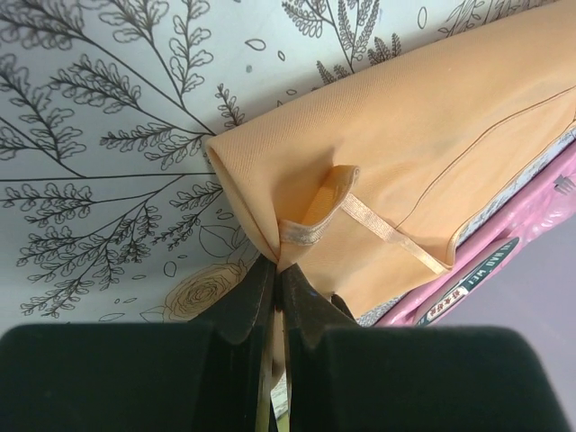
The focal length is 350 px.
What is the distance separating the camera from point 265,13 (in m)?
0.083

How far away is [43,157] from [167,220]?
41mm

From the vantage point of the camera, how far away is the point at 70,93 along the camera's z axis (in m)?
0.071

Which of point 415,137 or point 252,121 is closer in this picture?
point 252,121

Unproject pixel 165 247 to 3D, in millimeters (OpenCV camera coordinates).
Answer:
(-39, 10, 120)

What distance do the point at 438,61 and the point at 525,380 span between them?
0.407ft

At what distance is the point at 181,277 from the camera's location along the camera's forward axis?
0.137m

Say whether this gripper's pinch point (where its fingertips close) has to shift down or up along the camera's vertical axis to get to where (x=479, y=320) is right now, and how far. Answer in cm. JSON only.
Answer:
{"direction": "down", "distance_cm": 19.7}

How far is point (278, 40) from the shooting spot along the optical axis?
9.0 cm

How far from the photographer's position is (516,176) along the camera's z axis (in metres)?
0.319

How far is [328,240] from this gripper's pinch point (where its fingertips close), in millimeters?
35

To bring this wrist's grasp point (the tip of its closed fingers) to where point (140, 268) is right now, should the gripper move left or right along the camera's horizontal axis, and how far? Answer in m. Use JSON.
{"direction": "left", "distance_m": 0.046}

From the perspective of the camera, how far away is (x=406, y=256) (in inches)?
10.15

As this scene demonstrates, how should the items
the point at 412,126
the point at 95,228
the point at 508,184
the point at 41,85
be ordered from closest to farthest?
the point at 41,85, the point at 95,228, the point at 412,126, the point at 508,184

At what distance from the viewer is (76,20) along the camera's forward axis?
0.064 meters

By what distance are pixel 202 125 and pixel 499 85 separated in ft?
0.473

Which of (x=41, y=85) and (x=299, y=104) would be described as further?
(x=299, y=104)

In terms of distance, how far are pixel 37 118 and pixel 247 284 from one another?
6.6 centimetres

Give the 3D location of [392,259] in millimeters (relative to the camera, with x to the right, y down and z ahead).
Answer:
(78, 28, 246)

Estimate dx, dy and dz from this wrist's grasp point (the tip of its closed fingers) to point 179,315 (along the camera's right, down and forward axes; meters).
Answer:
(-0.044, 0.025, 0.007)

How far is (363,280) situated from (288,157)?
0.491 feet

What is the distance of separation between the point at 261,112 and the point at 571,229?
84.3cm

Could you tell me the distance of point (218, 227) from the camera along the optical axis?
12.9cm

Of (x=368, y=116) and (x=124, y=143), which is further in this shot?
(x=368, y=116)

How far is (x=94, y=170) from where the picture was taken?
0.086 m

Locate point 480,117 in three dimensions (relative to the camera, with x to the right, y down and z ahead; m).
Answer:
(0.099, -0.051, 0.173)

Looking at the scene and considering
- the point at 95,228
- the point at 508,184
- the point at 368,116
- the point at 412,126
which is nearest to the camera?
the point at 95,228
